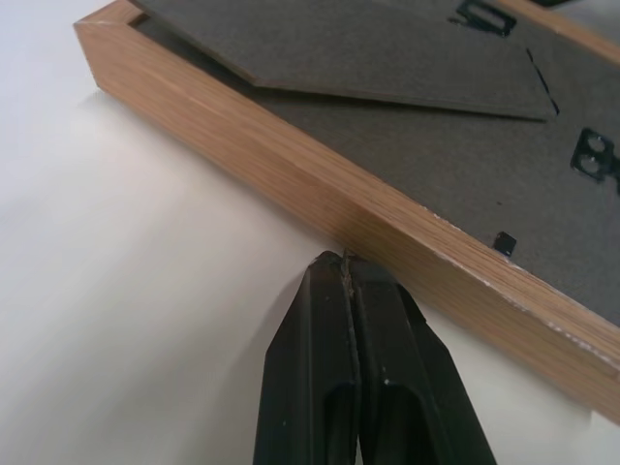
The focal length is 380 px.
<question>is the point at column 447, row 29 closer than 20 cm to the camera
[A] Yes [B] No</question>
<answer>A</answer>
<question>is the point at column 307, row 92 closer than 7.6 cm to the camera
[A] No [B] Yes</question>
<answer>A</answer>
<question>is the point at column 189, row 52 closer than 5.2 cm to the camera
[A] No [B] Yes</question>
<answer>A</answer>
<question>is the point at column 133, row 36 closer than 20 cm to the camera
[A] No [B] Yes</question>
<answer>B</answer>
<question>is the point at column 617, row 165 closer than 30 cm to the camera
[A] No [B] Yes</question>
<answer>B</answer>
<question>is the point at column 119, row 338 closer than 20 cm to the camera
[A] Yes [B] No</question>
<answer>A</answer>
